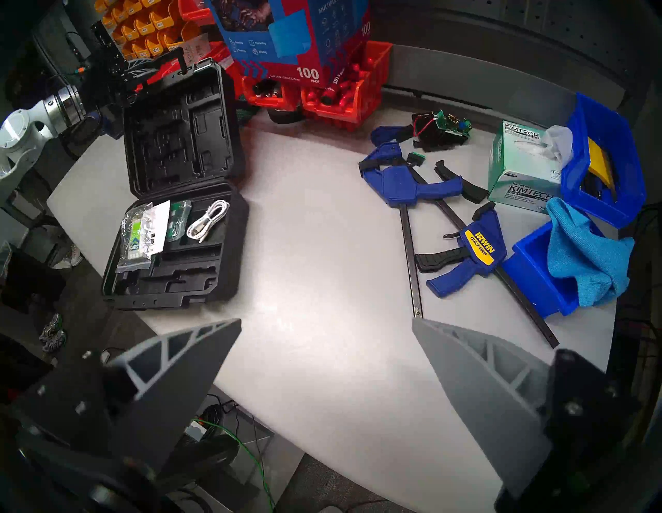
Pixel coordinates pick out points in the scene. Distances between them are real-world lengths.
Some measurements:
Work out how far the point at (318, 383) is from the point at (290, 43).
470 mm
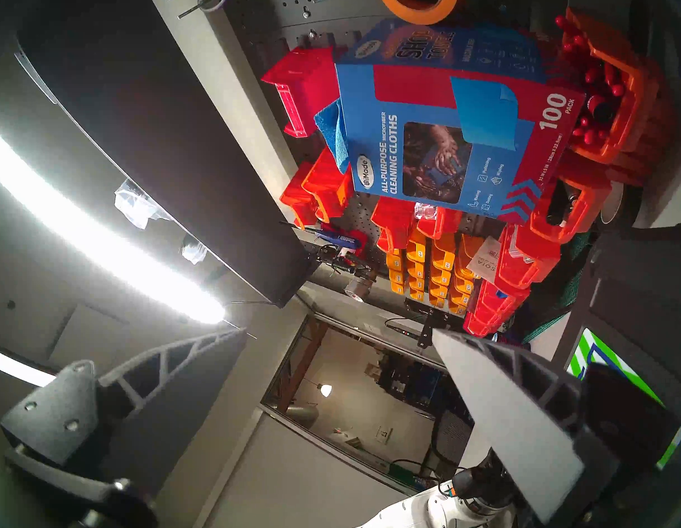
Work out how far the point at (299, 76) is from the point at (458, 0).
246 mm
